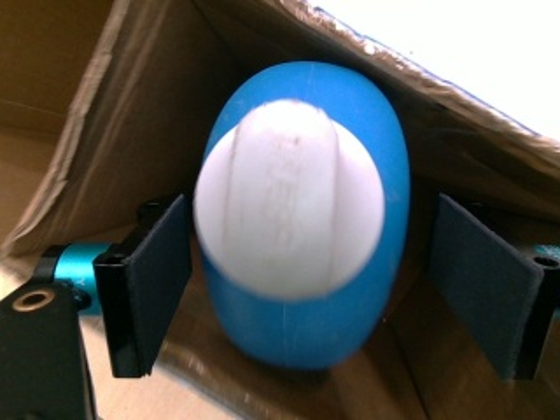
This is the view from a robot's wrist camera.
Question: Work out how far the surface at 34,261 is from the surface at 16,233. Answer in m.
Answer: 0.01 m

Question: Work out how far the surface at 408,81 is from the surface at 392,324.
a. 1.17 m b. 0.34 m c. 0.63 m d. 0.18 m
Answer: d

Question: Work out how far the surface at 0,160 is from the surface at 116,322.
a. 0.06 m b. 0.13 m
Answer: b

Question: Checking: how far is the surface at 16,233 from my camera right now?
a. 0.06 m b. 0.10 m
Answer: b

